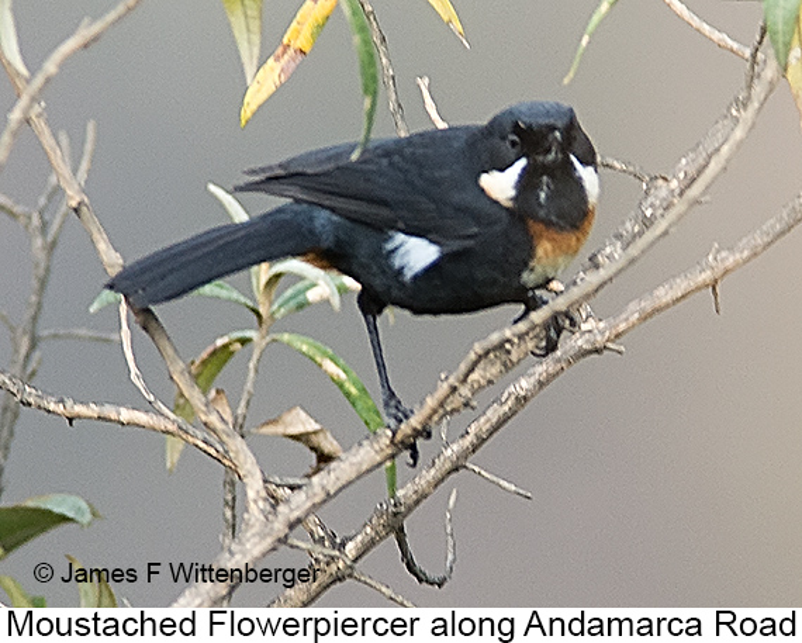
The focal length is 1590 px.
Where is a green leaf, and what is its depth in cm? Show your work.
Location: (345, 387)
Edges: (290, 332), (396, 491)
Span in the image = √((396 - 290)² + (491 - 332)²) = 191 px
Real span ≈ 4.9 cm
Distance = focal length × real span / span in the image = 1590 × 4.9 / 191 = 40.8 cm
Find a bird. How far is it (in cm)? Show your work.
Location: (410, 220)
Edges: (110, 283), (595, 186)
Span in the image = √((595 - 110)² + (283 - 186)²) = 495 px
Real span ≈ 12.8 cm
Distance = focal length × real span / span in the image = 1590 × 12.8 / 495 = 41.1 cm
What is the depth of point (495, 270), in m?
0.41
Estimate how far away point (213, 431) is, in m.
0.35
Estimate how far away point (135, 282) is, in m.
0.37
